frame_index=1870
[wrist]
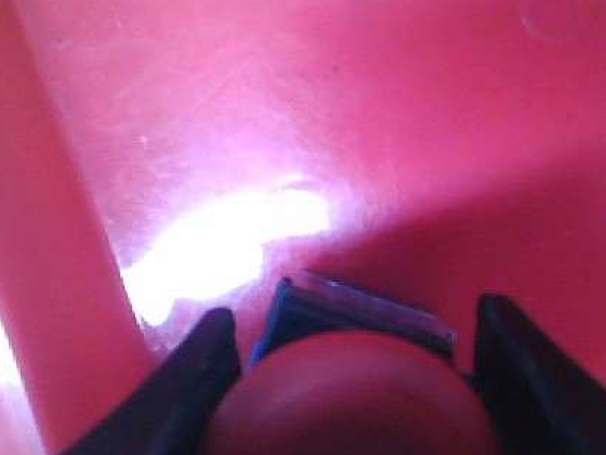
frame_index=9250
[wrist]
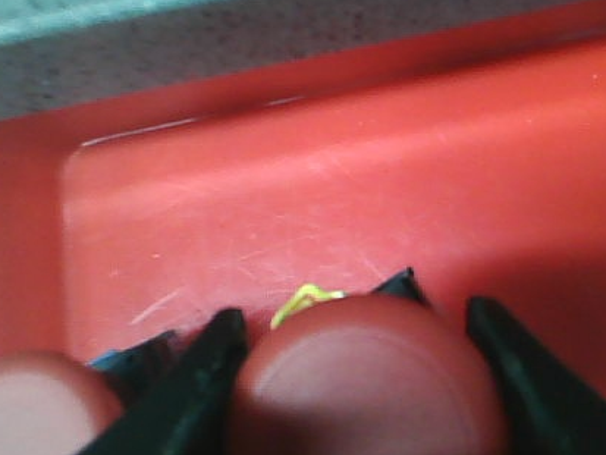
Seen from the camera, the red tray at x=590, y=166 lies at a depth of 0.202m.
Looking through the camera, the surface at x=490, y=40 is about 0.203m away.
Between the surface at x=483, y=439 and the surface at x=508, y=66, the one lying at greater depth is the surface at x=508, y=66.
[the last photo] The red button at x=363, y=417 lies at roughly 0.084m from the camera.
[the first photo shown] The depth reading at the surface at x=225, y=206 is 0.166m.
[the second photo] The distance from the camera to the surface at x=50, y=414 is 0.143m.
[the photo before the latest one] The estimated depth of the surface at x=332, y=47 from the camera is 0.162m.
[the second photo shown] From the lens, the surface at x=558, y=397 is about 0.083m away.
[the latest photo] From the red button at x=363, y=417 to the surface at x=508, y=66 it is 0.155m.
